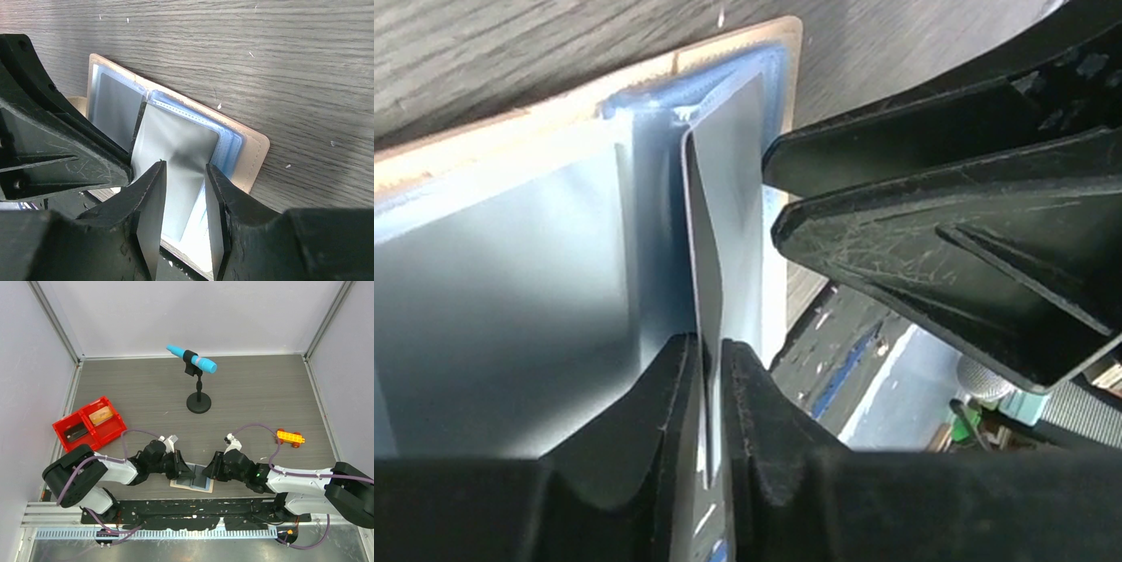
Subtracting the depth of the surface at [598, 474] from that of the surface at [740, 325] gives 110 mm.
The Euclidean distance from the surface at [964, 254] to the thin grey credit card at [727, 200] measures 56 mm.
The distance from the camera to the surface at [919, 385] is 544 mm.
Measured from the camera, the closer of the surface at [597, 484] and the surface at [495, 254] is the surface at [597, 484].
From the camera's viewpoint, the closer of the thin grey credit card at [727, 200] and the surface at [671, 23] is the surface at [671, 23].
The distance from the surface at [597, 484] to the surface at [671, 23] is 99 mm.
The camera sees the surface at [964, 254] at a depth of 162 mm.
